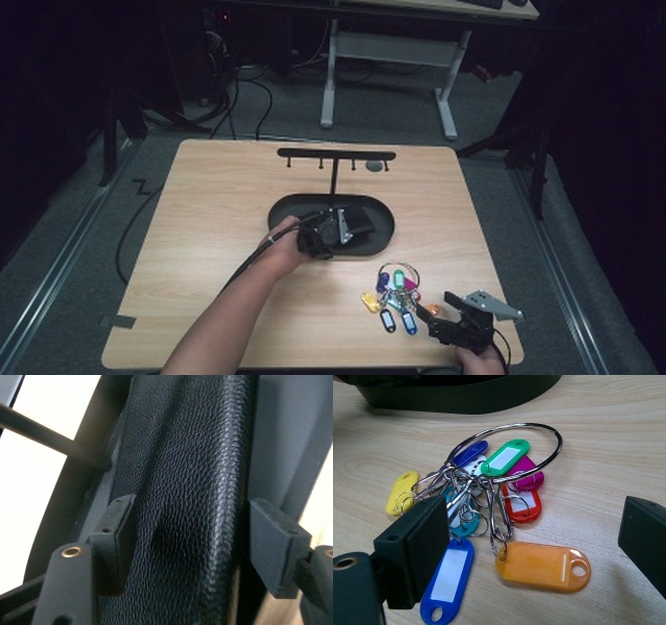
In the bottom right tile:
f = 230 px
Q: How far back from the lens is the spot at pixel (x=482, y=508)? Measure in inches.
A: ~5.9 inches
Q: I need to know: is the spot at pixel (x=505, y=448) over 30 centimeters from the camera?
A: no
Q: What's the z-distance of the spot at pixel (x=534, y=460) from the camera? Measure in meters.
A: ~0.167 meters
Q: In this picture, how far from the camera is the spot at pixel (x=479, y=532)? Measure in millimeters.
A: ~140 millimeters
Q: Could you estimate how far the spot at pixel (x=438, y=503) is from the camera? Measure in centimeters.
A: ~9.0 centimeters
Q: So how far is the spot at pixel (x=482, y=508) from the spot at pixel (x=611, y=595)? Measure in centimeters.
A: ~8.9 centimeters
